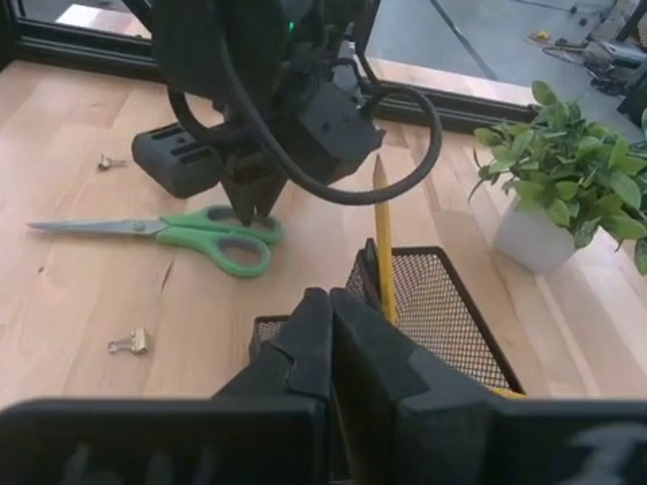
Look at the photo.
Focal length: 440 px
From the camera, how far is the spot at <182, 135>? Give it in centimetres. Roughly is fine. ~28 cm
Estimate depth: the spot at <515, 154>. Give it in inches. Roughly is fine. ~14 in
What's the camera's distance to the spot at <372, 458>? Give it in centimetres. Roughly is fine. ~7 cm
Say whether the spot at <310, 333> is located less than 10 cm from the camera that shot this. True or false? True
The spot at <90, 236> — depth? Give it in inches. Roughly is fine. ~13 in
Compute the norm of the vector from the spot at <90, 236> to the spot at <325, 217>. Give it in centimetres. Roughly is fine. ~20 cm
